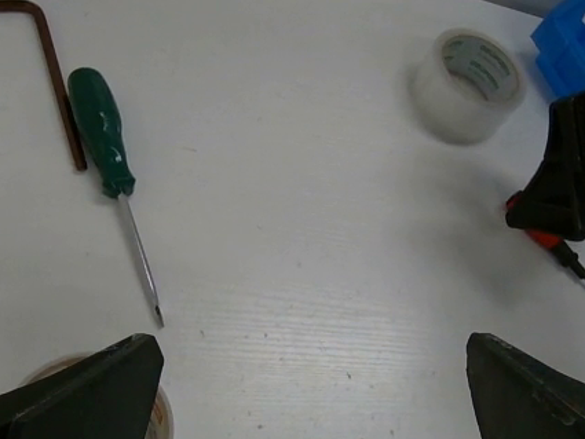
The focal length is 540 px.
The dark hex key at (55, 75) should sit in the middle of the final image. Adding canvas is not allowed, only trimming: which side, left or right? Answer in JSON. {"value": "right"}
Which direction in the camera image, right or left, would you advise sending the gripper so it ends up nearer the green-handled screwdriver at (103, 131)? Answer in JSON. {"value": "left"}
